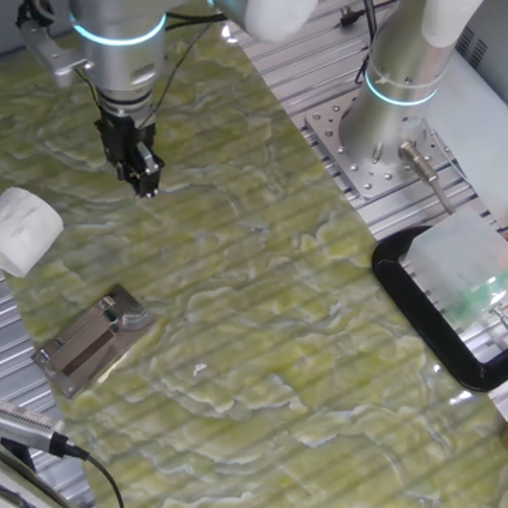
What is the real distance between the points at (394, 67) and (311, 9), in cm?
39.4
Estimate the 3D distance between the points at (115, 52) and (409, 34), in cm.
47.9
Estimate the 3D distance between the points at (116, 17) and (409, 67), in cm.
52.9
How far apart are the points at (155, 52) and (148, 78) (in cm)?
3.2
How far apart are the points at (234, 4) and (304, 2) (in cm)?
6.9
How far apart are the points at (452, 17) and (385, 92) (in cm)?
18.3
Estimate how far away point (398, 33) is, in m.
0.976
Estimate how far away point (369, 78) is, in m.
1.094
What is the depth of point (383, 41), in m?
1.015
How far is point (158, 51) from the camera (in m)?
0.726
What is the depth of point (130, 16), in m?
0.651
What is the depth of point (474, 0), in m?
0.909
